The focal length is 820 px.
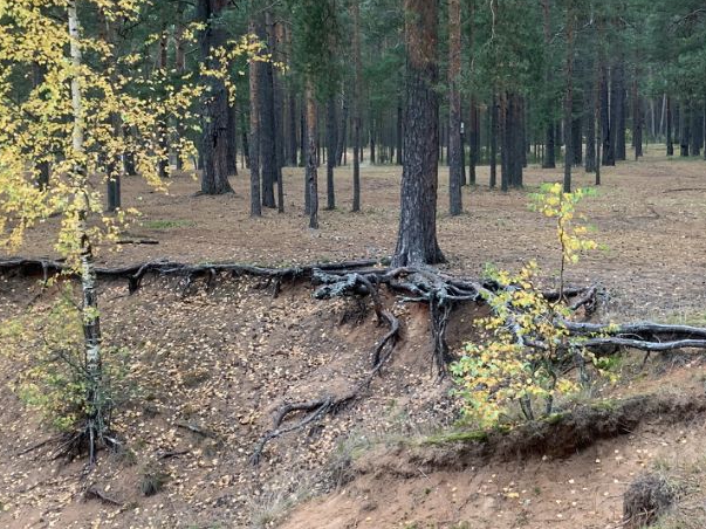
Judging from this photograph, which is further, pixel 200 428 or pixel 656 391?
pixel 200 428

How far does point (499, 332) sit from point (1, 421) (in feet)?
24.5

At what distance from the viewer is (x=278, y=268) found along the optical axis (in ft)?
42.2

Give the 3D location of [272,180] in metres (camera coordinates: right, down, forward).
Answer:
(-2.08, -2.28, 22.54)

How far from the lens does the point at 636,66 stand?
37.8m

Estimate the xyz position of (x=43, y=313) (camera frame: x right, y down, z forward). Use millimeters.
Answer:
(-4271, 661, 12388)

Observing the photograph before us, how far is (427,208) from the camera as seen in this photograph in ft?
37.6

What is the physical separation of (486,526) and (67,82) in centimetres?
694

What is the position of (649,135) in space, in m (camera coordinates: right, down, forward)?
(25.17, -11.00, 66.04)

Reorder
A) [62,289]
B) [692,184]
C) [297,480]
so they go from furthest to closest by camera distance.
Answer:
[692,184]
[62,289]
[297,480]

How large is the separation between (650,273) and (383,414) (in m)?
4.45

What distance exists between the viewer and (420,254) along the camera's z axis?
11.6 m

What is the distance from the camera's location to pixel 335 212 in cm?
2199

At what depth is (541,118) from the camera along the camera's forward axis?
101 ft

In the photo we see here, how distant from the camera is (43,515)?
9.58 metres

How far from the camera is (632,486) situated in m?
4.95

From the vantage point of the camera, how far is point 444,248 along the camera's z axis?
1393 centimetres

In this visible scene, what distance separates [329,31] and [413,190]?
244cm

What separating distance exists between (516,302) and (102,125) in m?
5.63

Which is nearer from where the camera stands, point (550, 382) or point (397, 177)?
point (550, 382)

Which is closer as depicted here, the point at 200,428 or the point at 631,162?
the point at 200,428

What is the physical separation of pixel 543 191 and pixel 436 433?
8.80 ft

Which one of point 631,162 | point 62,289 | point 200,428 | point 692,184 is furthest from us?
point 631,162
